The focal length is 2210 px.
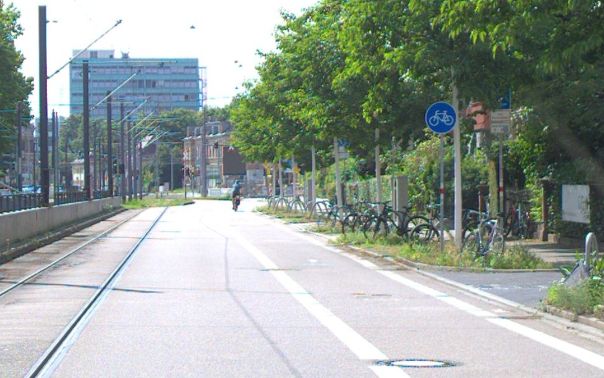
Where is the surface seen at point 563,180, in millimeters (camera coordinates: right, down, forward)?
(6116, -185, 52030)

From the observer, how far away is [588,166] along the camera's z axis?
165ft

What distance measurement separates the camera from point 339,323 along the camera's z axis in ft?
81.3

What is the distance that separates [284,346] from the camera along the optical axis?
21031 mm

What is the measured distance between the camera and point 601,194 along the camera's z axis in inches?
1879

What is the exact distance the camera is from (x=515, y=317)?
26.1 metres

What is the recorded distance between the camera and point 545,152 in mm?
55289

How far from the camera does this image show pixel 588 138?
5262 cm

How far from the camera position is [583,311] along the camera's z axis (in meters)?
25.7

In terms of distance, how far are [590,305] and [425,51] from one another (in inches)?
630

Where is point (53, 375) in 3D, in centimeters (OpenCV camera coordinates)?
(-201, 149, 1780)

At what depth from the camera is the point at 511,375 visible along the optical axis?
18.0 meters

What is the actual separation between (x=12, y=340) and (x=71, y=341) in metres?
0.59

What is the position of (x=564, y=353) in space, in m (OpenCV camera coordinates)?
(2.40, 1.49, 20.31)
